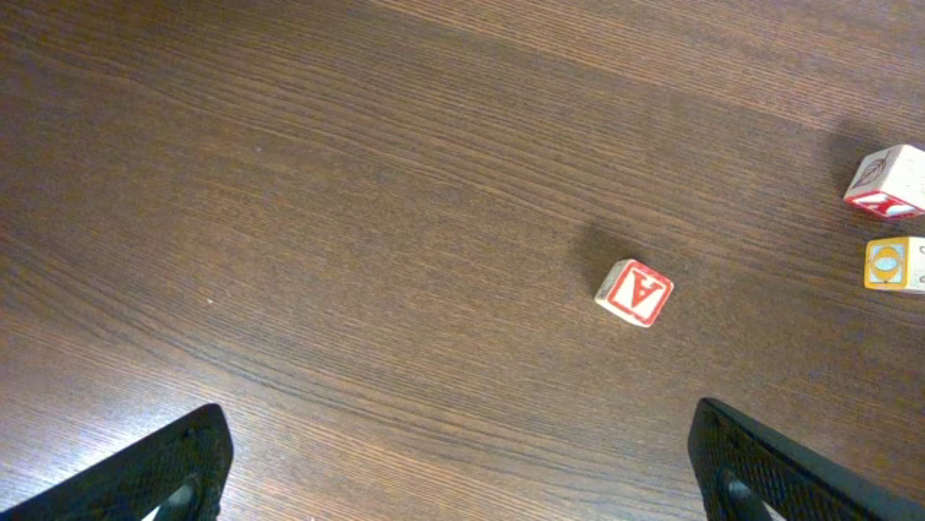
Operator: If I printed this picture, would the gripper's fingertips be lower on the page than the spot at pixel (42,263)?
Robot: Yes.
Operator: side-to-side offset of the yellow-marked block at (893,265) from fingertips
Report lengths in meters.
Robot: 0.252 m right.
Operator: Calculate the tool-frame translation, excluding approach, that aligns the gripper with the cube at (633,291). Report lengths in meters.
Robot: 0.099 m right and 0.062 m down.
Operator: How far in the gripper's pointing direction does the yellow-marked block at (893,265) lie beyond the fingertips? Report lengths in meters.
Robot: 0.173 m.
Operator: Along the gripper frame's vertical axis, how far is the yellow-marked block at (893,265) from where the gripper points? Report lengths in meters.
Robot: 0.049 m down.
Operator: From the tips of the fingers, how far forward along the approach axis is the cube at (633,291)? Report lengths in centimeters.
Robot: 16.5 cm.
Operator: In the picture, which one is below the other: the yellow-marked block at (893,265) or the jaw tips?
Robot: The jaw tips.
